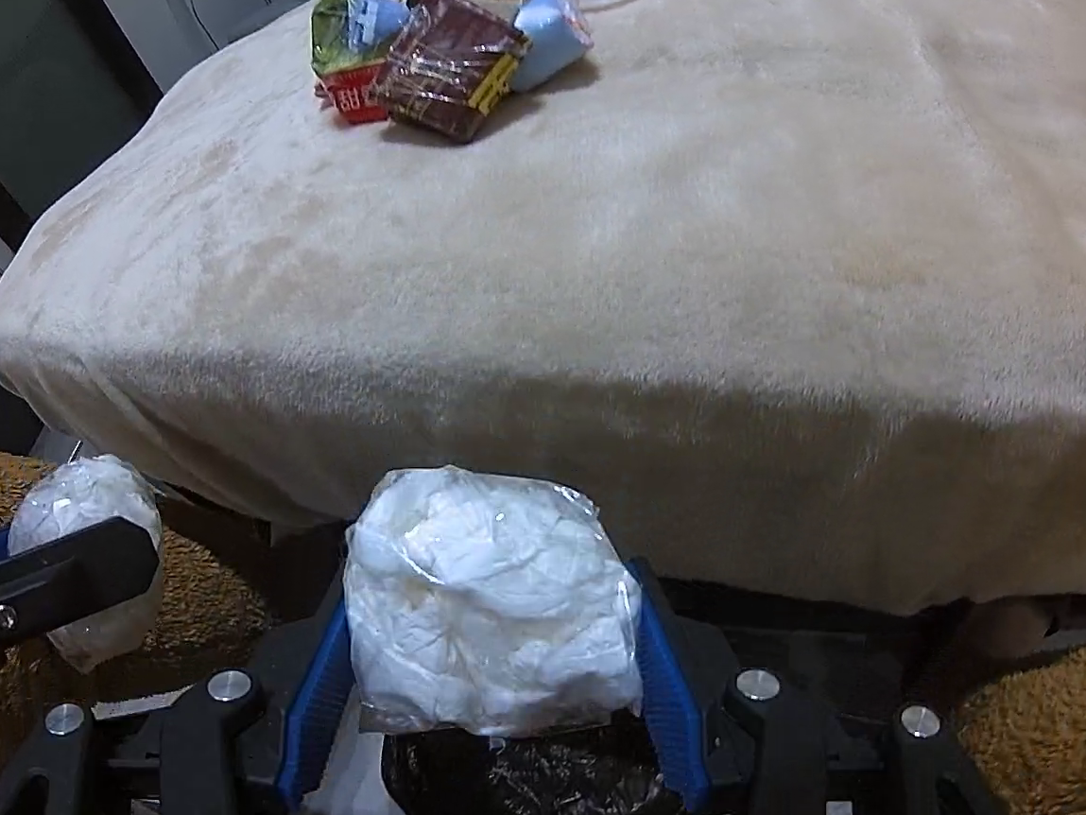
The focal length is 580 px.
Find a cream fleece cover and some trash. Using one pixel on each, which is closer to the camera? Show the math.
Cream fleece cover: at (865, 281), depth: about 12.9 cm
Trash: at (492, 600), depth: about 8.8 cm
Comparison: 8.8 < 12.9
Answer: trash
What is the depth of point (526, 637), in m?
0.09
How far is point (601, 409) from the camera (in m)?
0.16
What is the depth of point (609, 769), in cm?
45.1
